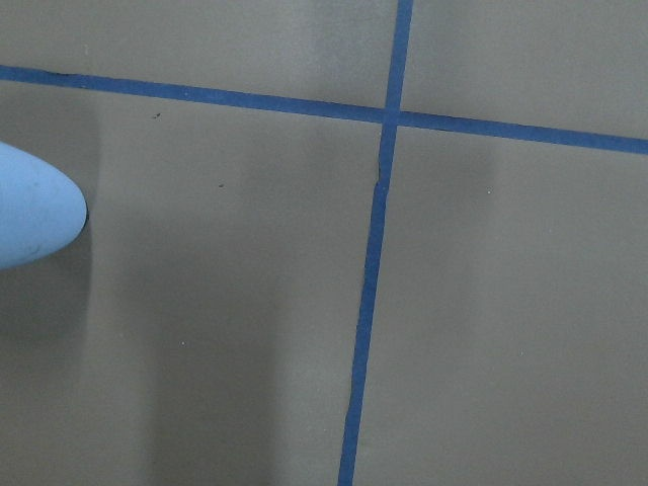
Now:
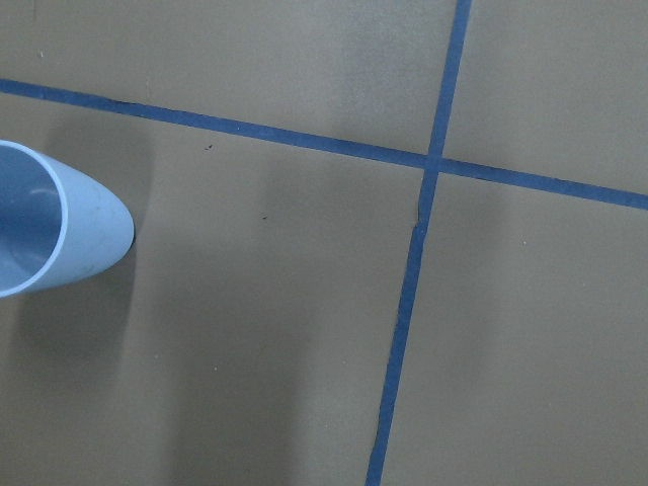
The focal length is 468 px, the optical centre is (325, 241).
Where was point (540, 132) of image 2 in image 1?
[499, 76]
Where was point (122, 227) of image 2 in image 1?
[69, 203]
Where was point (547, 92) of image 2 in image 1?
[504, 34]
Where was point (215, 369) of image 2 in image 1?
[182, 343]
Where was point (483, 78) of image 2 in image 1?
[437, 23]
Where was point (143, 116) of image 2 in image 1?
[85, 88]
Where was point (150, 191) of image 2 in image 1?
[99, 166]
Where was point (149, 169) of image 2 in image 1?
[96, 143]
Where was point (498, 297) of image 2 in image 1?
[465, 249]
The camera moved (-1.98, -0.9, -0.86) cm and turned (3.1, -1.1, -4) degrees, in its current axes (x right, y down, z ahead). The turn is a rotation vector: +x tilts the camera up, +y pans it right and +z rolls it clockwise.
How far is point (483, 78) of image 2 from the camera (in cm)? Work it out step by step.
Same point in image 1: (437, 23)
Lens distortion: small
Without the rotation = (437, 23) rotated by (-3.1, 1.1, 4) degrees = (458, 60)
Shift in x = 458 - 483 = -25 px
Pixels from centre = 458 - 325 = 133 px
Depth = (focal length · move right - pixels from centre · move ahead) / shift = (468 · (-1.98) - 133 · (-0.86)) / (-25) = (-926.64 - (-114.38)) / (-25) = -812.26 / (-25) = 32.5 cm
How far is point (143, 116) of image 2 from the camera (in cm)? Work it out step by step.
Same point in image 1: (85, 88)
Lens distortion: small
Without the rotation = (85, 88) rotated by (-3.1, 1.1, 4) degrees = (110, 101)
Shift in x = 110 - 143 = -33 px
Pixels from centre = 110 - 325 = -215 px
Depth = (focal length · move right - pixels from centre · move ahead) / shift = (468 · (-1.98) - (-215) · (-0.86)) / (-33) = (-926.64 - 184.9) / (-33) = -1111.54 / (-33) = 33.7 cm
